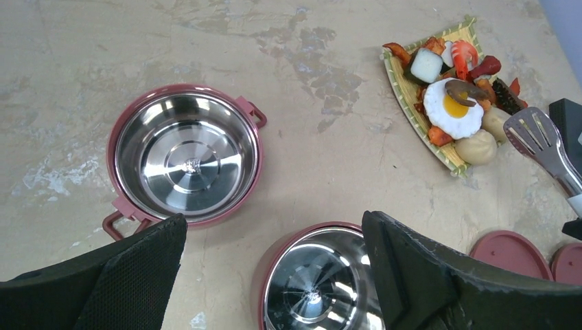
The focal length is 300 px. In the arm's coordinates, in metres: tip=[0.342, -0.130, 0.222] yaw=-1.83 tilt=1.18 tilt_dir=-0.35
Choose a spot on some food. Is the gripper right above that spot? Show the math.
Food: pixel (475, 148)
Going straight down, the gripper lands at: (245, 244)
Gap right in the image ≈ 0.312 m
Gap up in the image ≈ 0.135 m
Image right, in the arm's axes = (cos(yaw), sin(yaw)) = (cos(-1.83), sin(-1.83)) = (-0.256, -0.967)
Image up, in the arm's axes = (-sin(yaw), cos(yaw)) = (0.967, -0.256)
Move = gap right × image right + gap up × image up = 0.312 × (-0.256, -0.967) + 0.135 × (0.967, -0.256) = (0.051, -0.336) m
New position = tip + move = (0.342, -0.130) + (0.051, -0.336) = (0.393, -0.466) m
Length of the move = √(0.051² + (-0.336)²) = 0.340 m
Lined up (within 0.02 m)? 0.340 ≥ 0.02, so no
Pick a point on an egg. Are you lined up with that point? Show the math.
Egg: pixel (454, 117)
Going straight down, the gripper lands at: (245, 244)
Gap right in the image ≈ 0.276 m
Gap up in the image ≈ 0.176 m
Image right, in the arm's axes = (cos(yaw), sin(yaw)) = (cos(-1.83), sin(-1.83)) = (-0.256, -0.967)
Image up, in the arm's axes = (-sin(yaw), cos(yaw)) = (0.967, -0.256)
Move = gap right × image right + gap up × image up = 0.276 × (-0.256, -0.967) + 0.176 × (0.967, -0.256) = (0.100, -0.312) m
New position = tip + move = (0.342, -0.130) + (0.100, -0.312) = (0.442, -0.442) m
Length of the move = √(0.100² + (-0.312)²) = 0.328 m
Lined up (within 0.02 m)? 0.328 ≥ 0.02, so no
